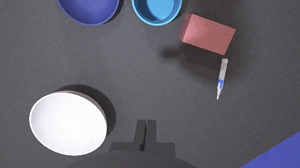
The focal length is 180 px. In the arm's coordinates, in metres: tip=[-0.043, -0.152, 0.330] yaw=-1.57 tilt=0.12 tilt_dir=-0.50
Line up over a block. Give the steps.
Block: at (205, 33)
Where the gripper would land: (150, 45)
Error right in the picture: about 0.106 m
Error up in the picture: about 0.033 m
Picture right, in the arm's axes = (cos(yaw), sin(yaw)) = (cos(-1.57), sin(-1.57)) = (0.001, -1.000)
Picture up, in the arm's axes = (-sin(yaw), cos(yaw)) = (1.000, 0.001)
Move = error right * picture right + error up * picture up = 0.106 * (0.001, -1.000) + 0.033 * (1.000, 0.001) = (0.033, -0.106) m
Goal = tip + move = (-0.043, -0.152) + (0.033, -0.106) = (-0.010, -0.258) m
Distance to move = sqrt(0.033^2 + (-0.106)^2) = 0.111 m
Lined up to begin with (within 0.02 m)? 0.111 >= 0.02, so no
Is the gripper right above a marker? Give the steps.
Marker: at (222, 75)
Where the gripper would land: (150, 45)
Error right in the picture: about 0.172 m
Error up in the picture: about -0.072 m
Picture right, in the arm's axes = (cos(yaw), sin(yaw)) = (cos(-1.57), sin(-1.57)) = (0.001, -1.000)
Picture up, in the arm's axes = (-sin(yaw), cos(yaw)) = (1.000, 0.001)
Move = error right * picture right + error up * picture up = 0.172 * (0.001, -1.000) + (-0.072) * (1.000, 0.001) = (-0.072, -0.172) m
Goal = tip + move = (-0.043, -0.152) + (-0.072, -0.172) = (-0.115, -0.324) m
Distance to move = sqrt((-0.072)^2 + (-0.172)^2) = 0.186 m
Lined up (within 0.02 m)? 0.186 >= 0.02, so no
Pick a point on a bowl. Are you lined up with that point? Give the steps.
Bowl: at (68, 122)
Where the gripper would land: (150, 45)
Error right in the picture: about -0.218 m
Error up in the picture: about -0.202 m
Picture right, in the arm's axes = (cos(yaw), sin(yaw)) = (cos(-1.57), sin(-1.57)) = (0.001, -1.000)
Picture up, in the arm's axes = (-sin(yaw), cos(yaw)) = (1.000, 0.001)
Move = error right * picture right + error up * picture up = -0.218 * (0.001, -1.000) + (-0.202) * (1.000, 0.001) = (-0.202, 0.218) m
Goal = tip + move = (-0.043, -0.152) + (-0.202, 0.218) = (-0.245, 0.066) m
Distance to move = sqrt((-0.202)^2 + 0.218^2) = 0.297 m
Lined up (within 0.02 m)? 0.297 >= 0.02, so no
